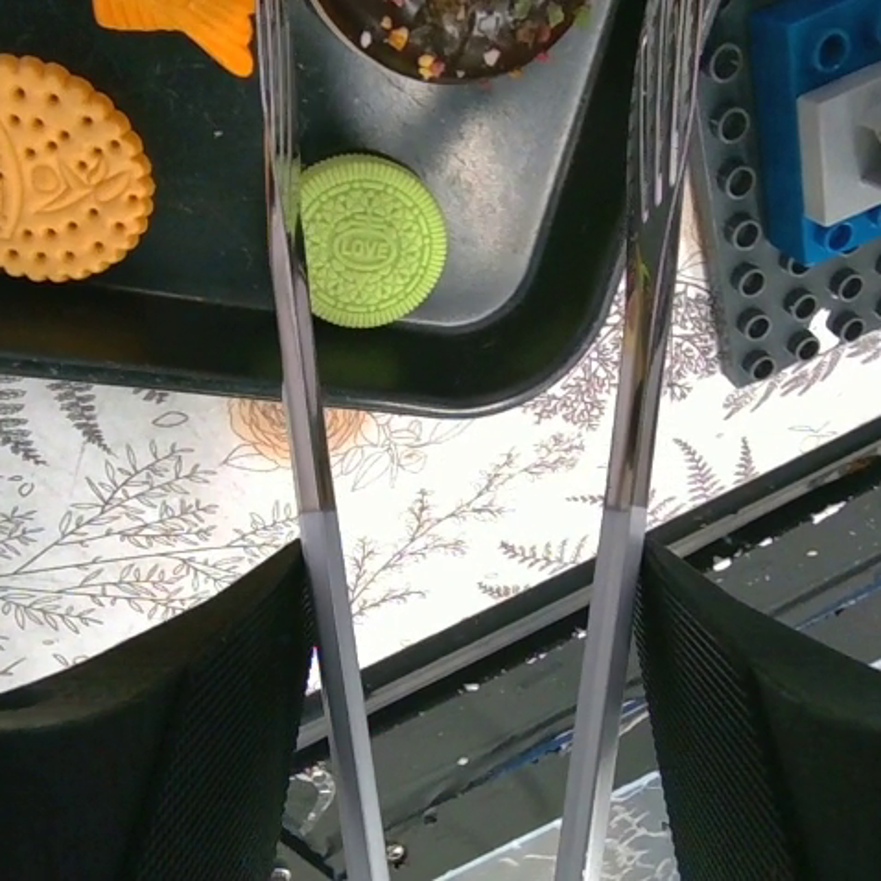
**Question:** Putting the green cookie at (373, 240) and the orange cookie at (30, 168) in a lunchbox without changing their sideways order in the image, on which side does the green cookie at (373, 240) end up: left or right?
**Answer:** Right

**Question:** Nudge the green cookie at (373, 240) a little rightward in the picture: are the orange cookie at (30, 168) and the green cookie at (373, 240) then further apart or closer together?
**Answer:** Further apart

